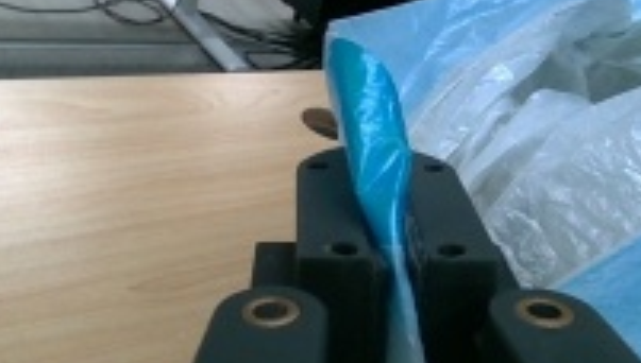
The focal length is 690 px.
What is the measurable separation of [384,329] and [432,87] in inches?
3.61

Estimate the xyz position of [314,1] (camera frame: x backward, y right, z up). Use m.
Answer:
(-2.005, -0.018, 0.508)

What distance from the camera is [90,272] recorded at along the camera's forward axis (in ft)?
1.161

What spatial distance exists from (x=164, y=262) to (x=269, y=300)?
0.310 metres

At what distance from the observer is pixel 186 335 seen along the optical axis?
337 mm

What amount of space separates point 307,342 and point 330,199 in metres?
0.036

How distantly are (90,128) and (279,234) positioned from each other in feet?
0.479

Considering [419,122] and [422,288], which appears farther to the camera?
[419,122]

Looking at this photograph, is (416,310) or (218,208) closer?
(416,310)

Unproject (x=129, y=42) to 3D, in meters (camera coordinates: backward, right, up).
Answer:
(-1.948, -0.528, 0.381)

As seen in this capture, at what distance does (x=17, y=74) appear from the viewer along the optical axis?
5.414 ft

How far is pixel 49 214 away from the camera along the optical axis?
379 mm

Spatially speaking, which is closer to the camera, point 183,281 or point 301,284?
point 301,284

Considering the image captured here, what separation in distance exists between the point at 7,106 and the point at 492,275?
0.434 m

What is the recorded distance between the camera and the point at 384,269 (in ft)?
0.297

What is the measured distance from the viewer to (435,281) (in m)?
0.085

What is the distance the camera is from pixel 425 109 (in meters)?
0.167

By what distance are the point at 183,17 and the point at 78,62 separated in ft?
1.458

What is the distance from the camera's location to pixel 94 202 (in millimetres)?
400

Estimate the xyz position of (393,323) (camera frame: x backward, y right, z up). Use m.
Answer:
(-0.089, 0.010, -0.019)

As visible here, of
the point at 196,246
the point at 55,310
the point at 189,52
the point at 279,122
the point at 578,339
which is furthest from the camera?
the point at 189,52

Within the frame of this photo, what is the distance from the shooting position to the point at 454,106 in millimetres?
166

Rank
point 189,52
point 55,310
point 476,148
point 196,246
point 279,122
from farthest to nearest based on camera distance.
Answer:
point 189,52
point 279,122
point 196,246
point 55,310
point 476,148
